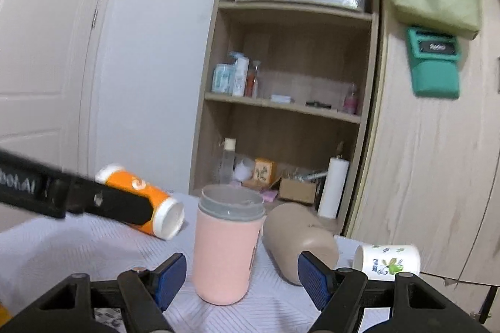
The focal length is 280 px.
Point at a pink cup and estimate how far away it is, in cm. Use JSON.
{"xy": [230, 213], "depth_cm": 23.2}
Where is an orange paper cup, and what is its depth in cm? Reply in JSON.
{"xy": [167, 219], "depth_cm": 36.8}
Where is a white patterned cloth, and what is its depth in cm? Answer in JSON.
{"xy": [21, 263], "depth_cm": 24.9}
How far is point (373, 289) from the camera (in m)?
0.088
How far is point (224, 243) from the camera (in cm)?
24.1
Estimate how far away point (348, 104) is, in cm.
89.1
